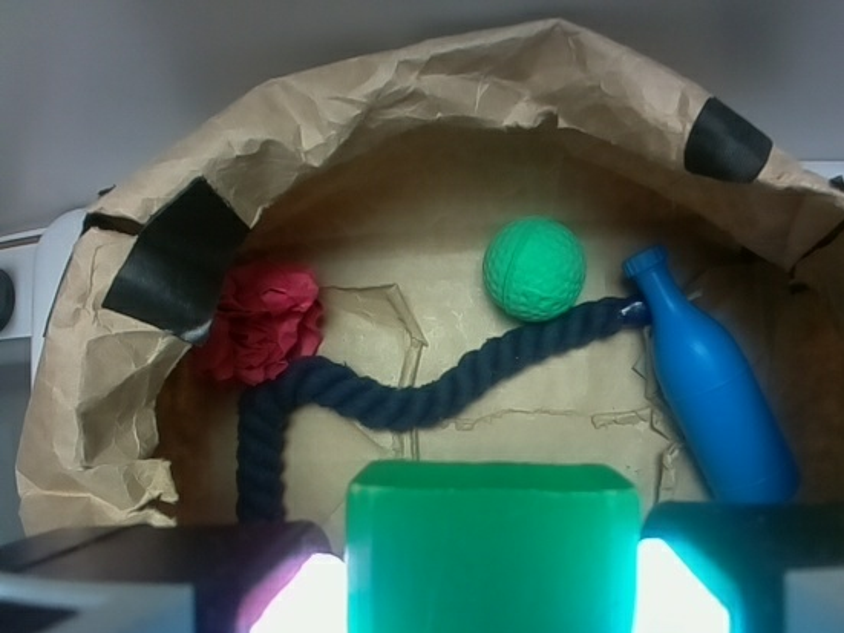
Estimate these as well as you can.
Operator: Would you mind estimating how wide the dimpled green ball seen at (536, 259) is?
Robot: 3.8 centimeters.
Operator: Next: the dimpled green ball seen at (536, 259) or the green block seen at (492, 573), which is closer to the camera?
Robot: The green block.
